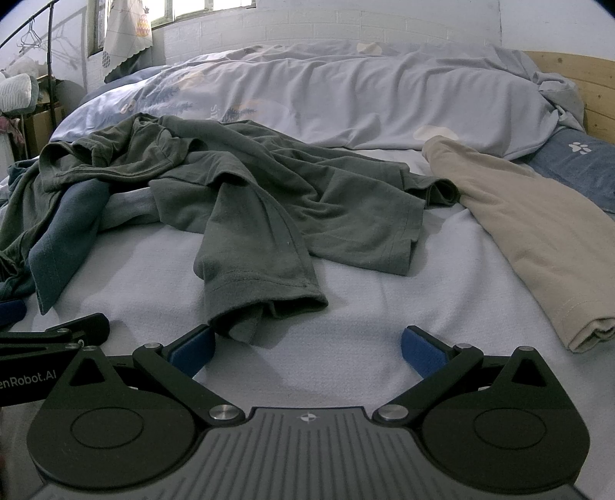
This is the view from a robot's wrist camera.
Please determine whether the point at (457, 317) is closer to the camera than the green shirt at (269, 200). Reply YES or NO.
YES
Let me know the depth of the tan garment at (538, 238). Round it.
17cm, roughly.
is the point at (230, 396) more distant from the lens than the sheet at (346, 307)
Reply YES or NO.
NO
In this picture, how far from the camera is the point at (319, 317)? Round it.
About 15cm from the camera.
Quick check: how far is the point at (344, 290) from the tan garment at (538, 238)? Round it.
My estimate is 17cm.
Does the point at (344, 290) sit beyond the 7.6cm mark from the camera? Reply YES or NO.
YES
